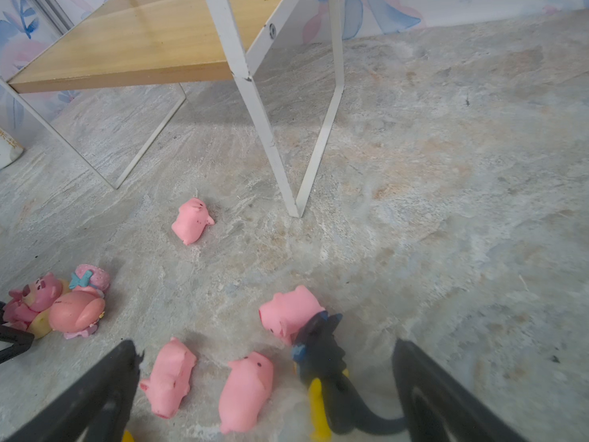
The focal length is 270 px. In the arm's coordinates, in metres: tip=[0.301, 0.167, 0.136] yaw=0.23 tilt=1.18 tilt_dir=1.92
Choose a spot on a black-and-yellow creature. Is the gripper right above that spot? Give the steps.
Black-and-yellow creature: pixel (321, 365)
Where the gripper would land: (312, 391)
Gap right in the image ~ 0.007 m
Gap up in the image ~ 0.012 m
Image right, in the arm's axes = (cos(yaw), sin(yaw)) = (cos(0.23), sin(0.23)) = (0.974, 0.228)
Image up, in the arm's axes = (-sin(yaw), cos(yaw)) = (-0.228, 0.974)
Move = gap right * image right + gap up * image up = 0.007 * (0.974, 0.228) + 0.012 * (-0.228, 0.974) = (0.004, 0.013) m
Target = tip + move = (0.301, 0.167) + (0.004, 0.013) = (0.305, 0.180) m
Distance to move = sqrt(0.004**2 + 0.013**2) = 0.014 m
Lined up (within 0.02 m)? 0.014 < 0.02, so yes
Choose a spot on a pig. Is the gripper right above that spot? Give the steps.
Pig: pixel (168, 377)
Where the gripper would land: (312, 391)
Gap right in the image ~ -0.108 m
Gap up in the image ~ 0.012 m
Image right, in the arm's axes = (cos(yaw), sin(yaw)) = (cos(0.23), sin(0.23)) = (0.974, 0.228)
Image up, in the arm's axes = (-sin(yaw), cos(yaw)) = (-0.228, 0.974)
Move = gap right * image right + gap up * image up = -0.108 * (0.974, 0.228) + 0.012 * (-0.228, 0.974) = (-0.108, -0.013) m
Target = tip + move = (0.301, 0.167) + (-0.108, -0.013) = (0.193, 0.154) m
Distance to move = sqrt((-0.108)**2 + (-0.013)**2) = 0.109 m
Lined up (within 0.02 m)? 0.109 >= 0.02, so no
